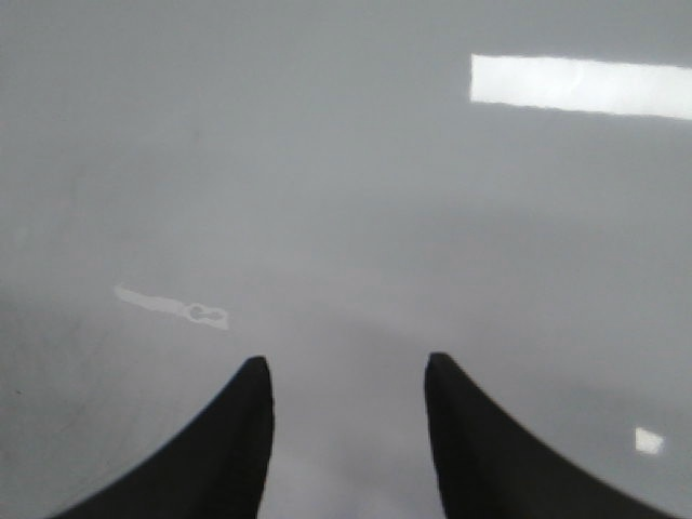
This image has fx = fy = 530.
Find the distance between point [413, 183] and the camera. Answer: 22.0 centimetres
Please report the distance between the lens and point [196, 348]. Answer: 24.3 centimetres
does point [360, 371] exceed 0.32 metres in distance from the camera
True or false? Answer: false
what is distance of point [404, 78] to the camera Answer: 22.5 centimetres
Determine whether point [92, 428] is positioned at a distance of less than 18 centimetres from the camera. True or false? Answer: false
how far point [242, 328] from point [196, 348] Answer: 2.5 centimetres
